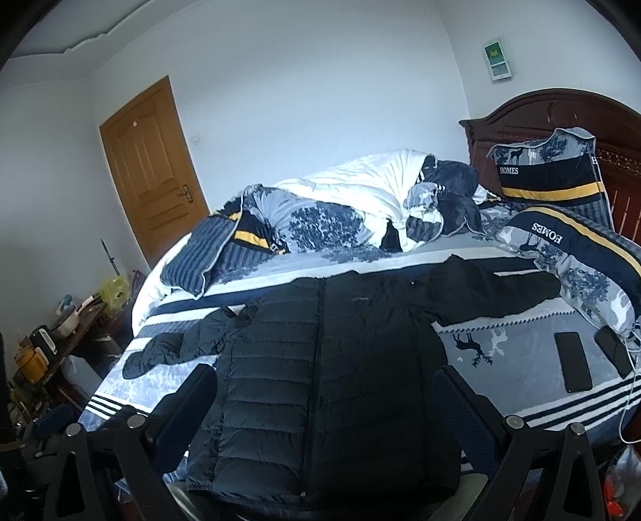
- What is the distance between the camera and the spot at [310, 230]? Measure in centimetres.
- 112.7 cm
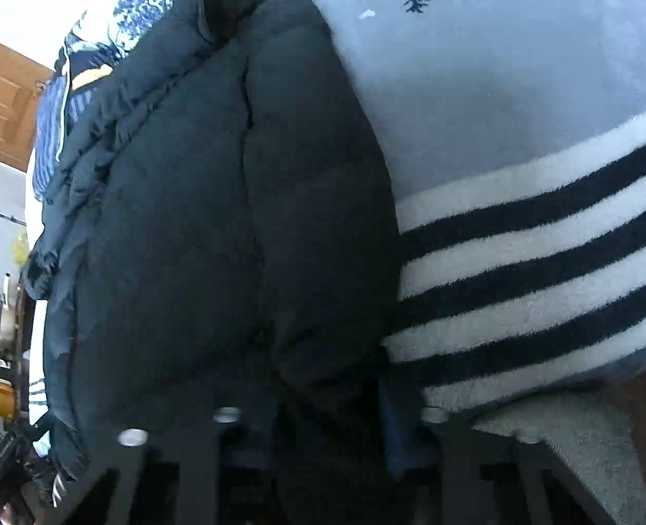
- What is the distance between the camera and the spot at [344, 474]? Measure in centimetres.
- 9.1 cm
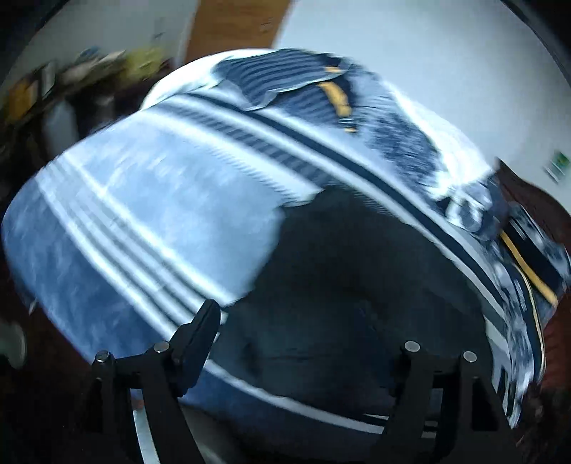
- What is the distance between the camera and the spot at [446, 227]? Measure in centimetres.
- 66.6 cm
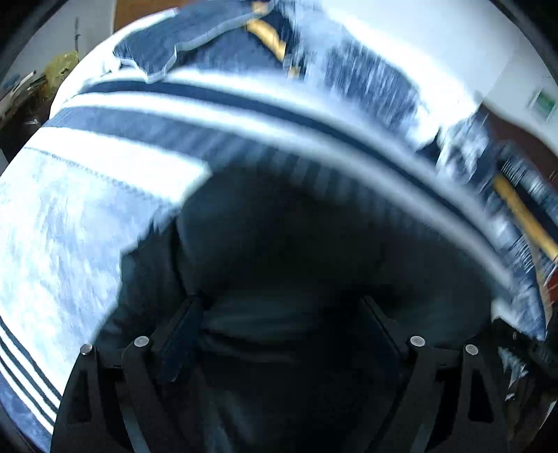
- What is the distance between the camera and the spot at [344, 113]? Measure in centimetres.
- 47.9 cm
